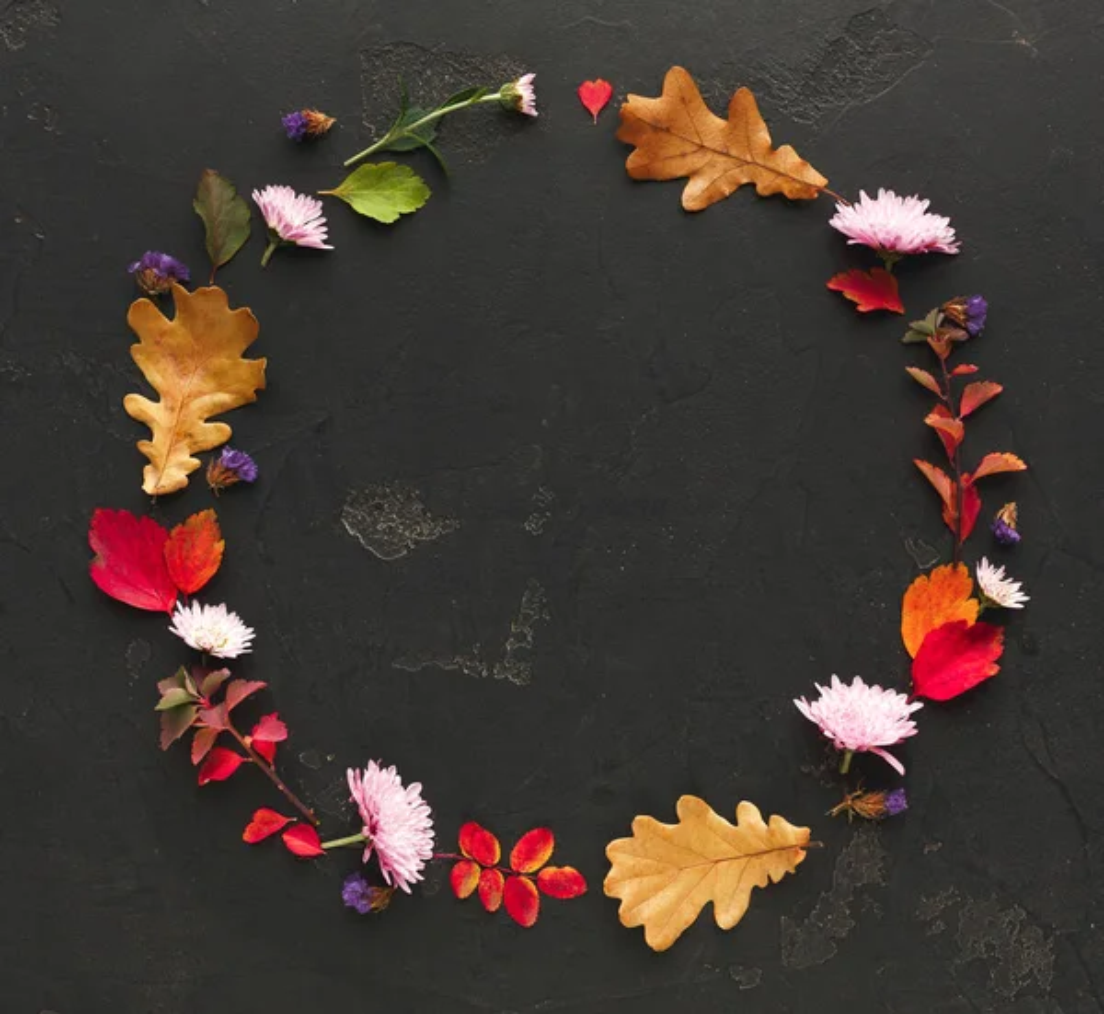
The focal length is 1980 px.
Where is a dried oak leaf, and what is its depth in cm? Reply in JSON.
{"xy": [190, 380], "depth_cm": 93.9}
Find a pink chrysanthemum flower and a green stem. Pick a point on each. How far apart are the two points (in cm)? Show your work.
Pink chrysanthemum flower: at (392, 823), depth: about 91.0 cm
Green stem: at (416, 126), depth: about 96.3 cm
Difference in the image plane: about 33.0 cm
Depth difference = 96.3 - 91.0 = 5.3 cm
Straight-line distance = sqrt(difference in the image plane^2 + depth difference^2) = sqrt(33.0^2 + 5.3^2) = 33.4 cm
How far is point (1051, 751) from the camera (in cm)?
94.2
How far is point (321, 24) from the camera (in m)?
0.97
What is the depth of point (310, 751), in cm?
92.9
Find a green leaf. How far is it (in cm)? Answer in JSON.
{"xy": [383, 192], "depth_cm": 95.9}
